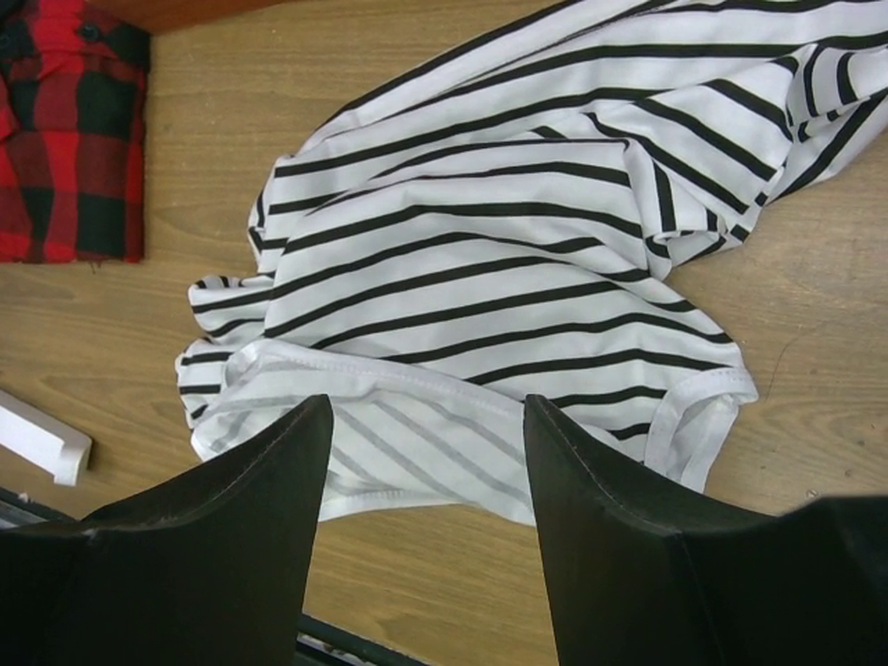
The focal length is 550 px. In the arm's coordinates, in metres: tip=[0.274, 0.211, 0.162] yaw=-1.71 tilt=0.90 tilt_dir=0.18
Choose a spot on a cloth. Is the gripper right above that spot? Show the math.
Cloth: pixel (466, 243)
Where the gripper would land: (533, 367)
Offset right in the picture ~ -0.025 m
Offset up in the picture ~ 0.059 m
Picture right, in the arm's axes = (cos(yaw), sin(yaw)) = (cos(-1.71), sin(-1.71)) = (-0.139, -0.990)
Picture up, in the arm's axes = (-sin(yaw), cos(yaw)) = (0.990, -0.139)
Move = offset right * picture right + offset up * picture up = -0.025 * (-0.139, -0.990) + 0.059 * (0.990, -0.139) = (0.062, 0.017) m
Goal = tip + move = (0.274, 0.211) + (0.062, 0.017) = (0.336, 0.228) m
Distance to move = sqrt(0.062**2 + 0.017**2) = 0.064 m
Lined up (within 0.02 m)? 0.064 >= 0.02, so no
